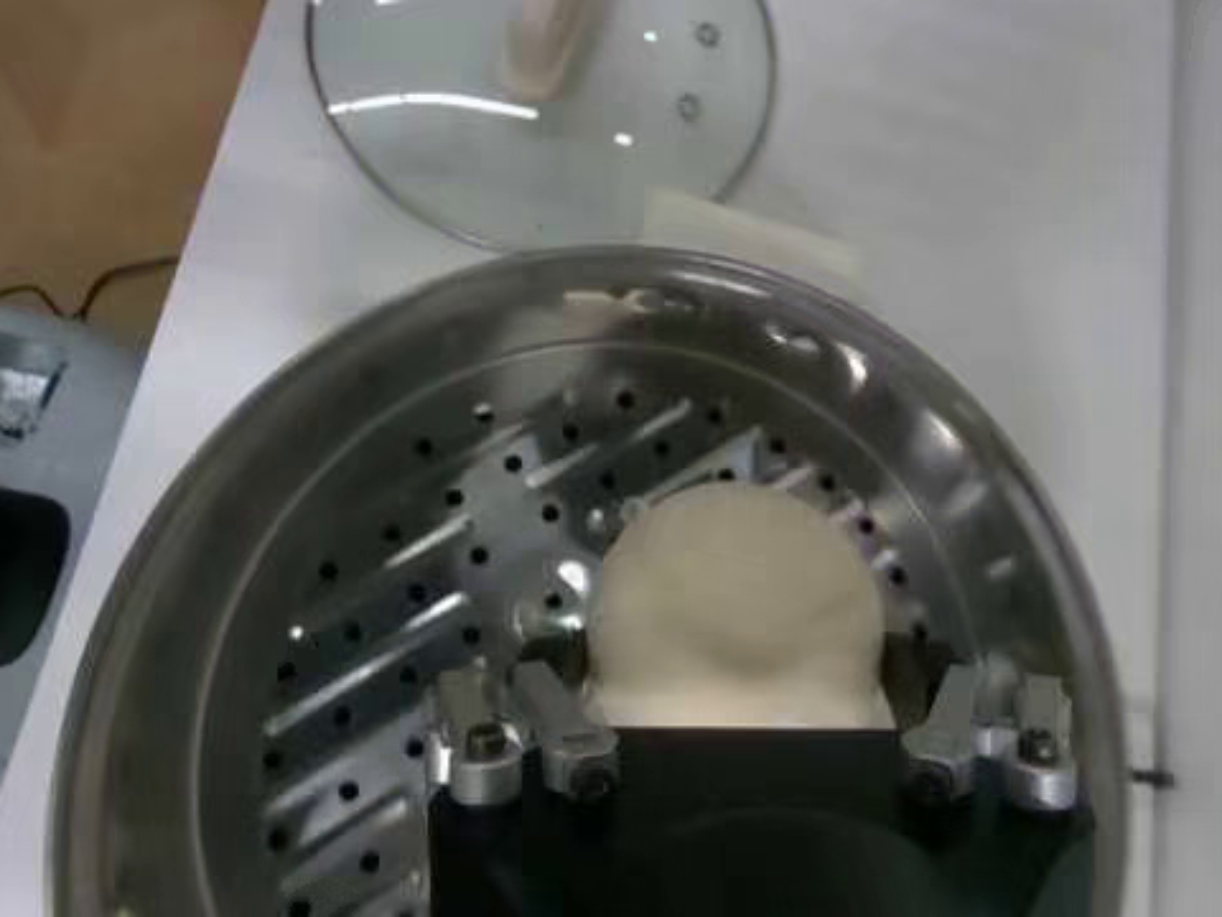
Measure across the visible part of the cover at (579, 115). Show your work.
Real span ≈ 25.1 cm
Opposite edges: (329, 115), (770, 115)
Span in the image = 770 - 329 = 441 px
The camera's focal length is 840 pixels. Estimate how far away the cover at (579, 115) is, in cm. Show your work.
Distance = focal length * real span / span in the image = 840 * 25.1 / 441 = 47.8 cm
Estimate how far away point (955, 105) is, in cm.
52.3
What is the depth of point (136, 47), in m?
1.133
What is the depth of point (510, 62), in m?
0.480
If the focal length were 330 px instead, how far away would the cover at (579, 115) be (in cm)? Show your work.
Distance = focal length * real span / span in the image = 330 * 25.1 / 441 = 18.8 cm
